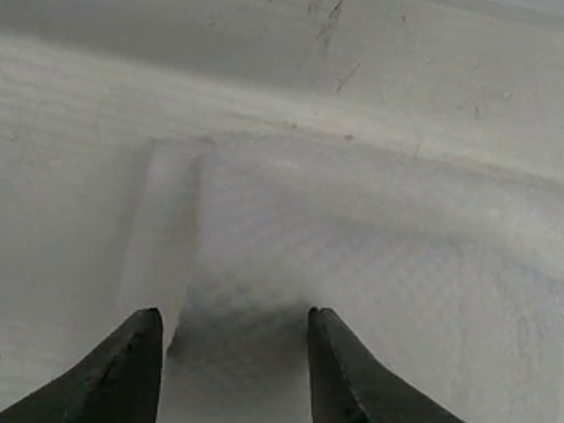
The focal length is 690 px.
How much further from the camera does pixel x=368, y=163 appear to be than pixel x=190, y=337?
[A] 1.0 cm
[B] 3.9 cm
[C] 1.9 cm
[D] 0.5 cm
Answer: [B] 3.9 cm
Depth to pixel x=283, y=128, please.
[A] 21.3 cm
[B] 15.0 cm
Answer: [A] 21.3 cm
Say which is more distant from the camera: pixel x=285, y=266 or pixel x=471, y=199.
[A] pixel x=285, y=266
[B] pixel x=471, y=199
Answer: [B] pixel x=471, y=199
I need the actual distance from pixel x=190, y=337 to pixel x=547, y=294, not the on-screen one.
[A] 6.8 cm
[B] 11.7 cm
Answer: [B] 11.7 cm
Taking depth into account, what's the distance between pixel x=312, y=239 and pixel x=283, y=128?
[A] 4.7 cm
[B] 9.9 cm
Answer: [A] 4.7 cm
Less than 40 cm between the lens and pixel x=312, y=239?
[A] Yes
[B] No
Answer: [A] Yes
